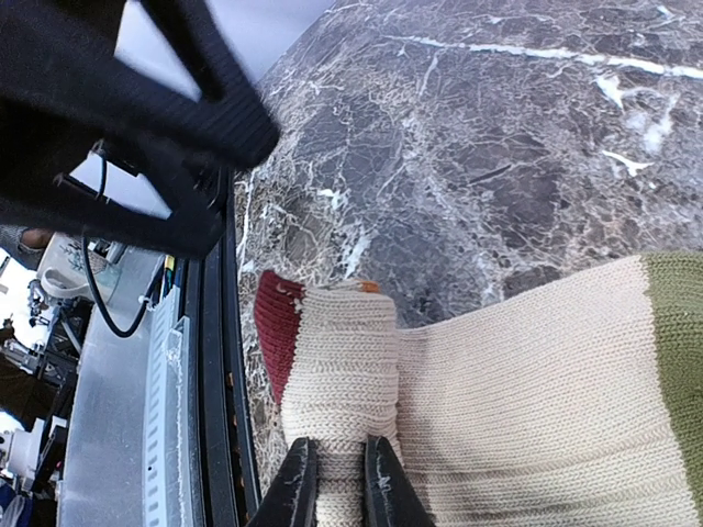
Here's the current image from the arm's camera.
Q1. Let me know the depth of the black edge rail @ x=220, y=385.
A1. Roughly 19.0 cm from the viewpoint.

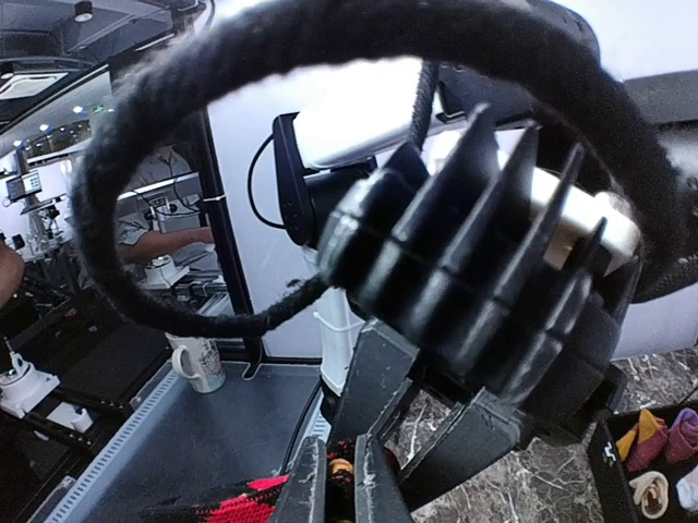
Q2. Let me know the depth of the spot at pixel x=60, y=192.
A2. Roughly 275.9 cm from the viewpoint.

